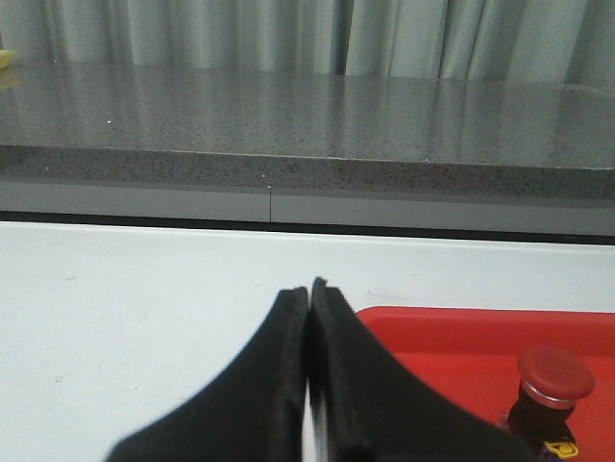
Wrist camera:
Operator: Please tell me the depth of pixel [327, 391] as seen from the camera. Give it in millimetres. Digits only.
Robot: 83
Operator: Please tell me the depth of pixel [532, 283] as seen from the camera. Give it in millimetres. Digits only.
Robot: 485
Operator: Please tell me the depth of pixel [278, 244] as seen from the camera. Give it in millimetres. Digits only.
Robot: 544
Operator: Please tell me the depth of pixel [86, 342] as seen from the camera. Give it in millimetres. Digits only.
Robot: 386
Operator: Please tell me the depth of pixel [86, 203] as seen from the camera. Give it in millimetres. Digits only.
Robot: 572
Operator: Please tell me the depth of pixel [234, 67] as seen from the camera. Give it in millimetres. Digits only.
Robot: 1092
